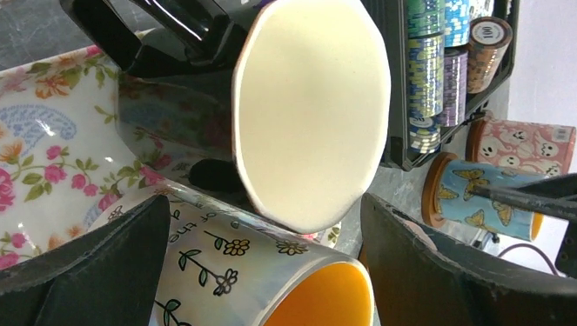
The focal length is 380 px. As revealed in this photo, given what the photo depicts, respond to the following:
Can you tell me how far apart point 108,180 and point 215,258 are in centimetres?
8.6

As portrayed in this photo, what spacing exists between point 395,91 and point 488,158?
0.374 m

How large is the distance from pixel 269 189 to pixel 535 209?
14.7 cm

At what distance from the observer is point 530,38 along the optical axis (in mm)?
712

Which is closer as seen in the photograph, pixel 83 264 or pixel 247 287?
pixel 83 264

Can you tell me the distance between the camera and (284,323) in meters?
0.188

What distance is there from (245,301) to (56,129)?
4.63 inches

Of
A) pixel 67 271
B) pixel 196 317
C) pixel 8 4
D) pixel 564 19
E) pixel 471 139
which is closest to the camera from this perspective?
pixel 67 271

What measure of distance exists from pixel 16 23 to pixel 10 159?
0.189 feet

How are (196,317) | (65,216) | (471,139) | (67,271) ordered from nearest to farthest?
(67,271) < (196,317) < (65,216) < (471,139)

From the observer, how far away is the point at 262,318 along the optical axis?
118mm

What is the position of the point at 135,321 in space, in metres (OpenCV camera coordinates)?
(-0.045, 0.046, 0.107)

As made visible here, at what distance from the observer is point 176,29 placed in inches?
3.92

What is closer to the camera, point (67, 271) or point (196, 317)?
point (67, 271)

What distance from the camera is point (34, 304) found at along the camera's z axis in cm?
6.0

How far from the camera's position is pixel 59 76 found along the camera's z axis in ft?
0.525

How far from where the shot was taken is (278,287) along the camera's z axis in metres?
0.123

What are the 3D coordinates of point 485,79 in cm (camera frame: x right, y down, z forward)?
(19.7, -8.4, 38.5)

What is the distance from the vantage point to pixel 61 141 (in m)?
0.167

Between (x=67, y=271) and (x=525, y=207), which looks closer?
(x=67, y=271)

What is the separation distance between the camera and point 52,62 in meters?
0.148

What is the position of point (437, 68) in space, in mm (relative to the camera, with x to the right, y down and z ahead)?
(120, -77, 310)

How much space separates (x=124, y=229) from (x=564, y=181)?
239mm
